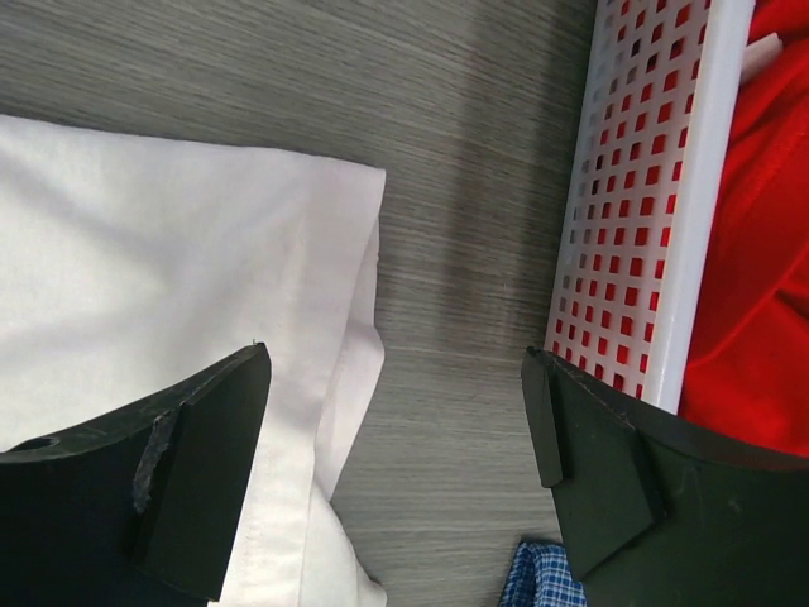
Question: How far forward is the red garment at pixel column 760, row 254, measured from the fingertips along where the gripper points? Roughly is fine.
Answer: 1 in.

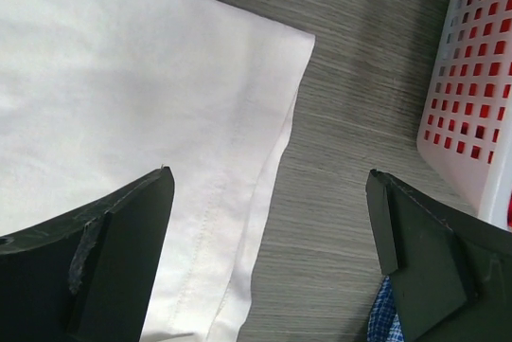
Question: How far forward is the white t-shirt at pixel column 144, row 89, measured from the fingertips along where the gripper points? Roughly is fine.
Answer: 3 in.

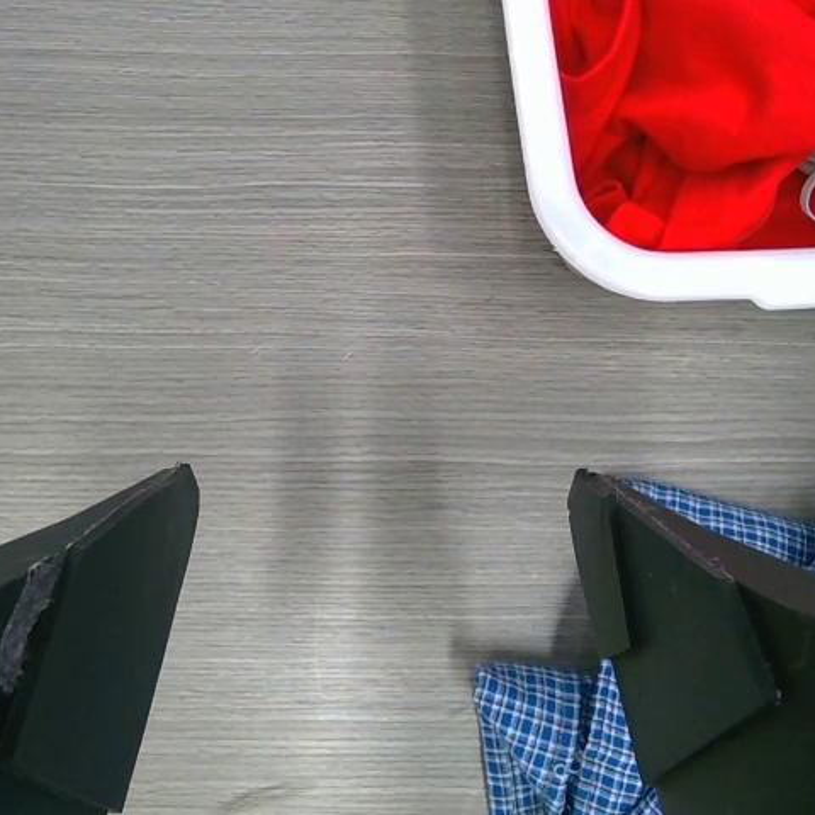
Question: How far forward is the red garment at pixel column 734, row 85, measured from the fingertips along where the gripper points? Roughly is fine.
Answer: 5 in.

